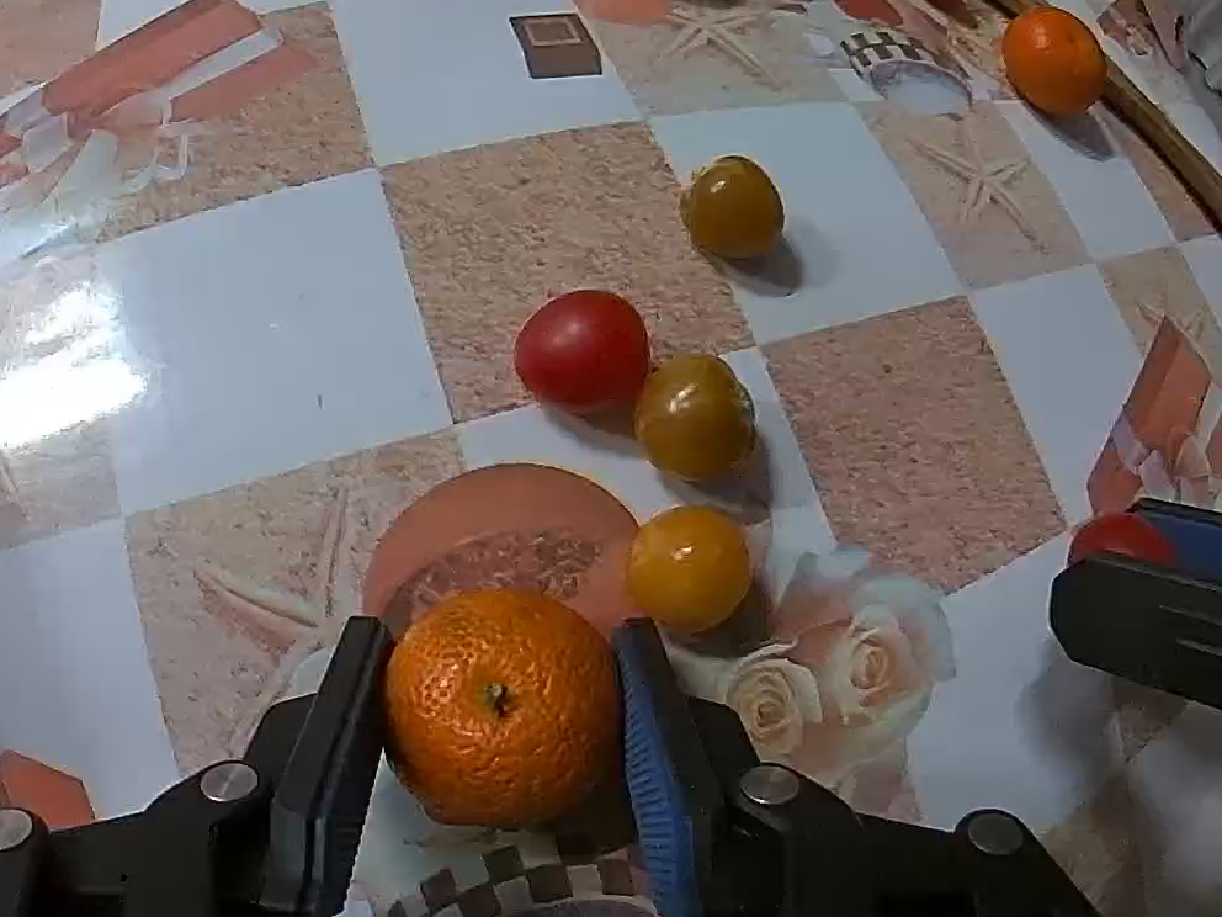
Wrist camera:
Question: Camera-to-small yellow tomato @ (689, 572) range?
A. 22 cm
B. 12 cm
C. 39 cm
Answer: B

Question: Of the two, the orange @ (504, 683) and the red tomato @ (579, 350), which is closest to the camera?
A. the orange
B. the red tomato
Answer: A

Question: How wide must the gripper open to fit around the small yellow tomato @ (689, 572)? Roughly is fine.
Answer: 2 cm

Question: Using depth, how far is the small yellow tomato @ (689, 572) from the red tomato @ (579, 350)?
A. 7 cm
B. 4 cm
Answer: B

